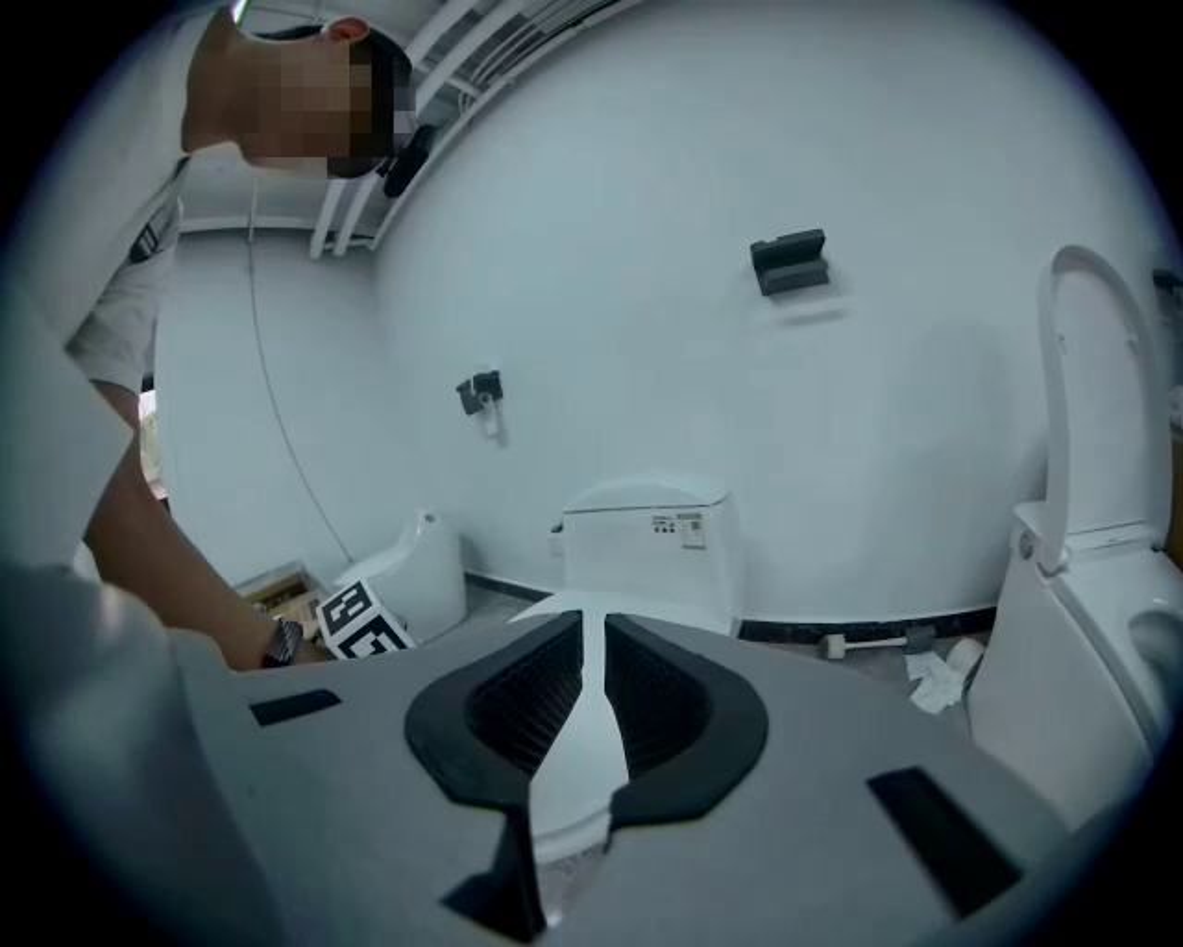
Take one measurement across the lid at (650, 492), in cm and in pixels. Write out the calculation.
True size ≈ 32.0 cm
Edges: (576, 496), (726, 488)
Size in the image = √((726 − 576)² + (496 − 488)²) = 150 px
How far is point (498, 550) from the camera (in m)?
1.402
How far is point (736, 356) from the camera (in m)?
0.623
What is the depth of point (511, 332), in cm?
97.4
